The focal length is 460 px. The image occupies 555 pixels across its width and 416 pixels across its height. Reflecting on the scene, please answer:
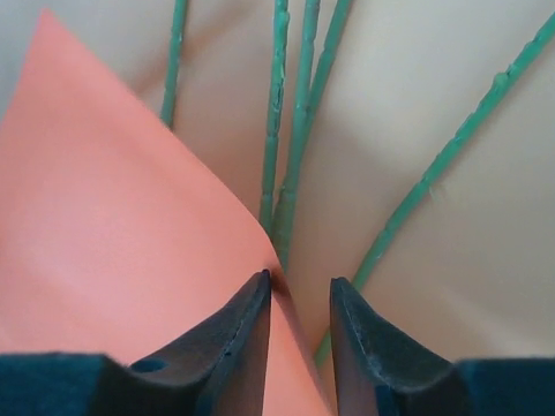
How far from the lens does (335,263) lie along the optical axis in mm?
180

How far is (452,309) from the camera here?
0.523 ft

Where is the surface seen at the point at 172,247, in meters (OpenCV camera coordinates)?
(-0.041, 0.016, 0.181)

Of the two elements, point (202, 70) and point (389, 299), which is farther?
point (202, 70)

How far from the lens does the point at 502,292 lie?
15.1cm

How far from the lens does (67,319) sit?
0.211 metres

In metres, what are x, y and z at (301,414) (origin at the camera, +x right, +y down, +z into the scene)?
(0.010, 0.085, 0.183)

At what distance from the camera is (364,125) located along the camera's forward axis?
17.0cm

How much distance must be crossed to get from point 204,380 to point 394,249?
11.7cm

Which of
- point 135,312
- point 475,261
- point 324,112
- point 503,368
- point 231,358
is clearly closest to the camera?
point 503,368

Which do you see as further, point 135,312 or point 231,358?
point 135,312

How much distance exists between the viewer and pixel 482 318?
155 millimetres

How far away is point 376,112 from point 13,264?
0.173 m

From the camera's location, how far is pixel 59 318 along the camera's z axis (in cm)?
21.2

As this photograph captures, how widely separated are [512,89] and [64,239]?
0.183m

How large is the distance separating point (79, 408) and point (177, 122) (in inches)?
7.40

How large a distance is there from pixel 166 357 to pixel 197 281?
10.1 centimetres

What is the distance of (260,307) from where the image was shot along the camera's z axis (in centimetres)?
11.5

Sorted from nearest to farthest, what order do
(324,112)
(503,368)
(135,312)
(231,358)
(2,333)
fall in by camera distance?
(503,368)
(231,358)
(324,112)
(135,312)
(2,333)

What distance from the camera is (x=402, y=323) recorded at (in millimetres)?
169

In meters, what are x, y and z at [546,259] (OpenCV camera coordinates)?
(0.089, 0.017, 0.144)

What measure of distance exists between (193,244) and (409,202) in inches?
3.28
